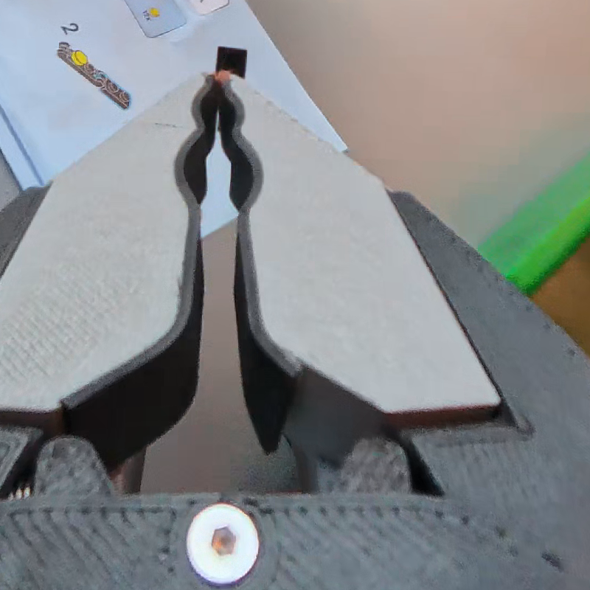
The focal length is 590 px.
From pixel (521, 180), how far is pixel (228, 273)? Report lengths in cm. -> Around 12.6 centimetres, point to point.
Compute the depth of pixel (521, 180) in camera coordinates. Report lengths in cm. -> 23.9 centimetres, roughly.
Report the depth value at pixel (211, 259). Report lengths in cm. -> Roughly 18.3 centimetres.
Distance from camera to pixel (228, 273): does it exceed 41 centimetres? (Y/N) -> N.
